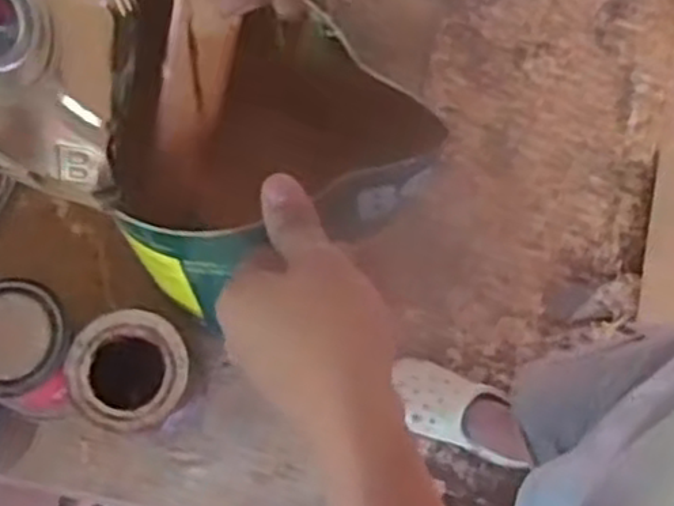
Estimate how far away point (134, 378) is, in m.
0.534
